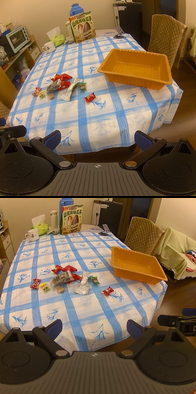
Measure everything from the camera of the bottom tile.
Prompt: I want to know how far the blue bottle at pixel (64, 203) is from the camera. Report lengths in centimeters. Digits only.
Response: 64.9

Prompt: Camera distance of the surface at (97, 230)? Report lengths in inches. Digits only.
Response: 35.8

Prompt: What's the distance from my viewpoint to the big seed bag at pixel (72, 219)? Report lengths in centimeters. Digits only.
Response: 72.4

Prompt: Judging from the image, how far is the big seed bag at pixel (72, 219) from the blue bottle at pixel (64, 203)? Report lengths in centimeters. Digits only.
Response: 17.1

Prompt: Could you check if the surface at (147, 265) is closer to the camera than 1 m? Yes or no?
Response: Yes

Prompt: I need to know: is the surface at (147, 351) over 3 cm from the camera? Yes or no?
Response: Yes

